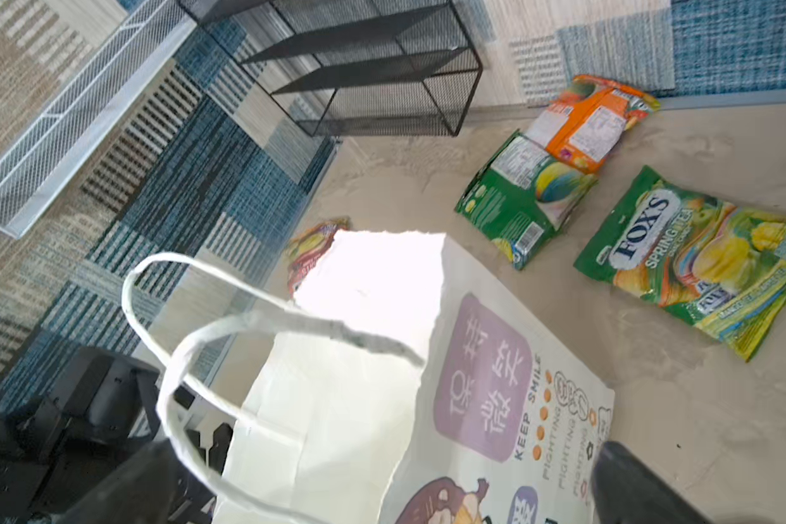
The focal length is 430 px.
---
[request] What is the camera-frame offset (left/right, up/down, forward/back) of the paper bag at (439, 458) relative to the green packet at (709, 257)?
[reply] 27.6 centimetres left, 8.3 centimetres down, 18.3 centimetres back
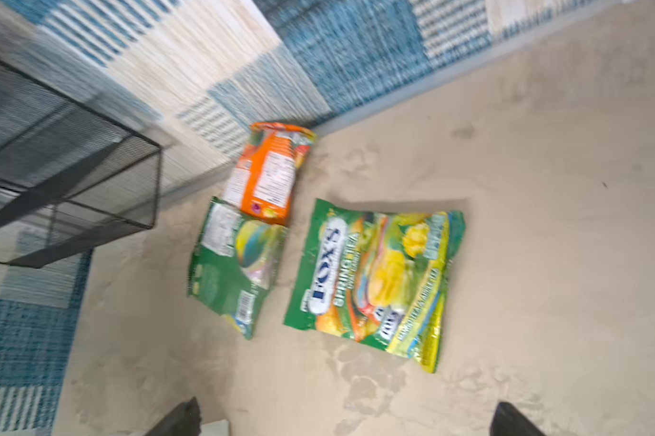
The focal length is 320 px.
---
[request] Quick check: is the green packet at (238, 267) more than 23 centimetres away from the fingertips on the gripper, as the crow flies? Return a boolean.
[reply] True
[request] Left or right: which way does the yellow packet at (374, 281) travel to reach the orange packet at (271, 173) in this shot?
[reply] Left
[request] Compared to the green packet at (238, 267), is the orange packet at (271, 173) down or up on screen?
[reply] Up
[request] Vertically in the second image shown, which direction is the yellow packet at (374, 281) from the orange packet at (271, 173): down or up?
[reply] Down
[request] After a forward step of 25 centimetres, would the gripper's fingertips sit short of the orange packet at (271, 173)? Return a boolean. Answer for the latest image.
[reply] True
